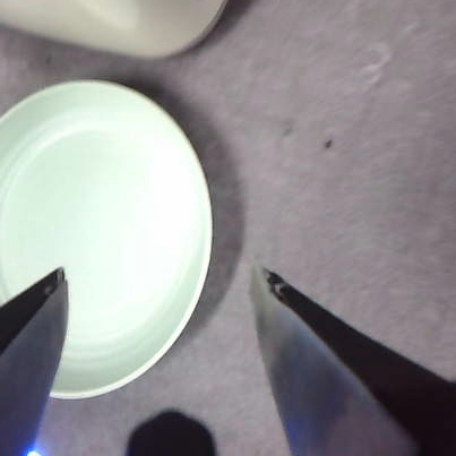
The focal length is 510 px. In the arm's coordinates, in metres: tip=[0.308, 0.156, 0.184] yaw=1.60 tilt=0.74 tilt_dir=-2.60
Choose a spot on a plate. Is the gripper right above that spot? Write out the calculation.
Plate: at (79, 230)
Going straight down, the gripper lands at: (285, 303)
Offset right in the image ≈ -0.136 m
Offset up in the image ≈ 0.049 m
Image right, in the arm's axes = (cos(yaw), sin(yaw)) = (cos(1.60), sin(1.60)) = (-0.029, 1.000)
Image up, in the arm's axes = (-sin(yaw), cos(yaw)) = (-1.000, -0.029)
Move = offset right × image right + offset up × image up = -0.136 × (-0.029, 1.000) + 0.049 × (-1.000, -0.029) = (-0.045, -0.137) m
Target = tip + move = (0.308, 0.156) + (-0.045, -0.137) = (0.263, 0.019) m
Length of the move = √((-0.045)² + (-0.137)²) = 0.144 m
Lined up (within 0.02 m)? 0.144 ≥ 0.02, so no
